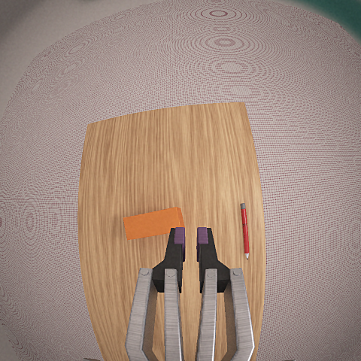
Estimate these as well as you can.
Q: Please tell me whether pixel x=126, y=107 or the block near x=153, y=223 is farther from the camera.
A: pixel x=126, y=107
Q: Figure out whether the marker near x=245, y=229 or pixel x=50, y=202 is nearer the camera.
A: the marker near x=245, y=229
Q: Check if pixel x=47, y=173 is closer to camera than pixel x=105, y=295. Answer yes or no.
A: no
